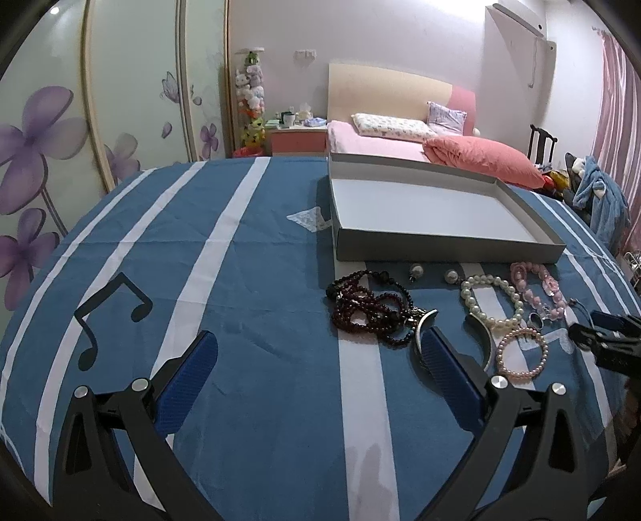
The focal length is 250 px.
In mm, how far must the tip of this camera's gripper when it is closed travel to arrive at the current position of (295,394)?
47

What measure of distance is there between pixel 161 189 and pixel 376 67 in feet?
6.951

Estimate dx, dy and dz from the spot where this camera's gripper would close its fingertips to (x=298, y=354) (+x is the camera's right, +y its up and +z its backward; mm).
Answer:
(-13, -26, -21)

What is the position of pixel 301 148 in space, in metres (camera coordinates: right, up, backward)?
(-0.148, 0.884, -1.825)

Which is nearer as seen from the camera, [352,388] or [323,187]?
[352,388]

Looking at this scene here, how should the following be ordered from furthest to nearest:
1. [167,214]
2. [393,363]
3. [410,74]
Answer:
1. [410,74]
2. [167,214]
3. [393,363]

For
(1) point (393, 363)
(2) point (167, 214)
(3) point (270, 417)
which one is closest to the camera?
(3) point (270, 417)

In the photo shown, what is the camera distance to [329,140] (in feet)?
5.492

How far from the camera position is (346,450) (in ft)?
0.346

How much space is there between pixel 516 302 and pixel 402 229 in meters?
0.146

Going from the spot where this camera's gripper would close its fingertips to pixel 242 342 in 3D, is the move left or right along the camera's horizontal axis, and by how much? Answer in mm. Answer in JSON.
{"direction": "left", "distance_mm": 52}

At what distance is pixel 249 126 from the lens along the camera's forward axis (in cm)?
177.8

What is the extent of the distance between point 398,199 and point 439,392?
24.8 centimetres

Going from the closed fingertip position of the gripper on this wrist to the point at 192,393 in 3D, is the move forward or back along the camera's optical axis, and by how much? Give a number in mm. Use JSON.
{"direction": "back", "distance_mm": 53}

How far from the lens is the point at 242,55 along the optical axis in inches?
56.37

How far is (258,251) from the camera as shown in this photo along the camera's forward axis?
0.734ft

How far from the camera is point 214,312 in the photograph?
170 millimetres

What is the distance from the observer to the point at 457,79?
5.290 ft

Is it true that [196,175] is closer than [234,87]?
Yes

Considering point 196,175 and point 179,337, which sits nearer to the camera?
point 179,337

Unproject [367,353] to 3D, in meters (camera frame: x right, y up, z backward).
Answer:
(0.032, -0.061, -0.153)

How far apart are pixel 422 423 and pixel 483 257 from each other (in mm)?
177

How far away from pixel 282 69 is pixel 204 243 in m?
2.144

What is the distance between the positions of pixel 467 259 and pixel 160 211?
0.373m

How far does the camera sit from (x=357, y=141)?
1506 millimetres

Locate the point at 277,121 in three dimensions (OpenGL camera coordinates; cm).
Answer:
(-35.2, 115.4, -181.2)

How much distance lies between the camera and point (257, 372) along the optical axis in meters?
0.140
